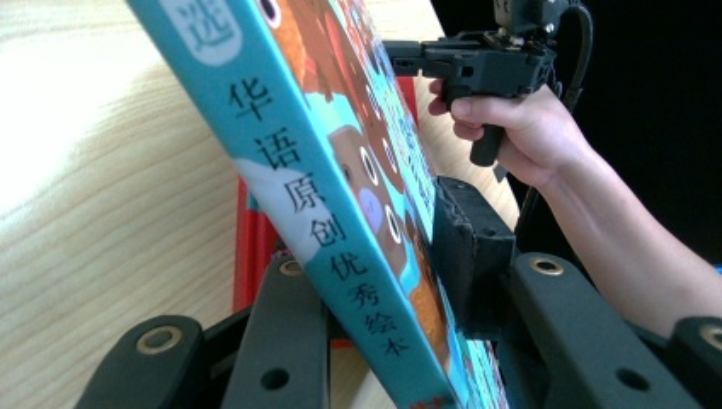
Of pixel (387, 363) and pixel (172, 58), the lower depth value goes to pixel (172, 58).
The z-distance from the camera to the book @ (315, 196) is 54 millimetres.
Out of pixel (397, 295) and pixel (574, 161), closest to the camera is pixel (397, 295).
From the lens, pixel (242, 236) is about 187 millimetres away.
The segment joining pixel (172, 58) and the book @ (315, 196) has a length of 25 millimetres.
The estimated depth of pixel (310, 317) from the camera is 63 millimetres.
The camera's distance to pixel (125, 311) comes out to 145 millimetres.
